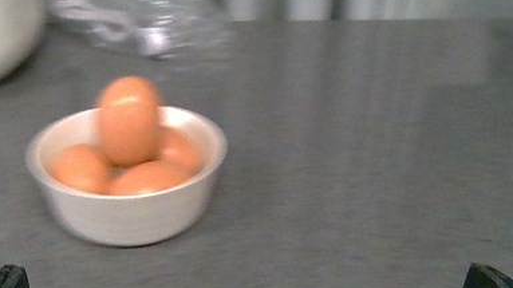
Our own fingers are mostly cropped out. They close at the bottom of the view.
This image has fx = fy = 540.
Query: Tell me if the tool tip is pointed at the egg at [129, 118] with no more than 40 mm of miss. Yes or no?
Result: No
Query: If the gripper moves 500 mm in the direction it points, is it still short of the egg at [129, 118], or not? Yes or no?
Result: No
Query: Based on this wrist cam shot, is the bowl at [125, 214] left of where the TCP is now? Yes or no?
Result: Yes
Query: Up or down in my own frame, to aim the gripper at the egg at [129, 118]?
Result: down
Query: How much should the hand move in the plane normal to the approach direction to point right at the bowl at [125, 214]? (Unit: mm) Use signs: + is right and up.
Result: -46, -104
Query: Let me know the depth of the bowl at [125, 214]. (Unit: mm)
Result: 296
